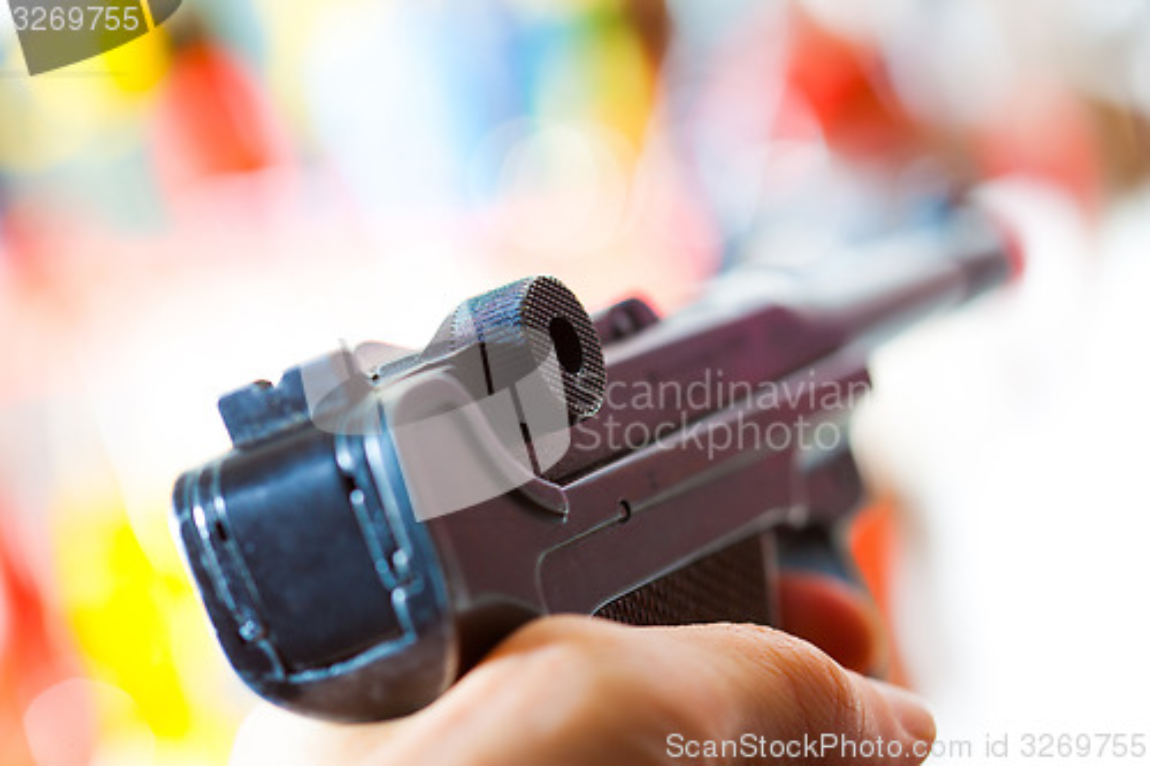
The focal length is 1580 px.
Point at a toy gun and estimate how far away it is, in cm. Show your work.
Position in the image: (548, 472)
Endpoints: (203, 596), (1010, 265)
Span in the image = sqrt((1010 - 203)^2 + (596 - 265)^2) = 872 px
True span ≈ 15.0 cm
Depth = focal length * true span / span in the image = 1580 * 15.0 / 872 = 27.2 cm
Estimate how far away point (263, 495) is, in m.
0.24
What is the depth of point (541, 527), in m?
0.27
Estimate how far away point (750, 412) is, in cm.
35.5
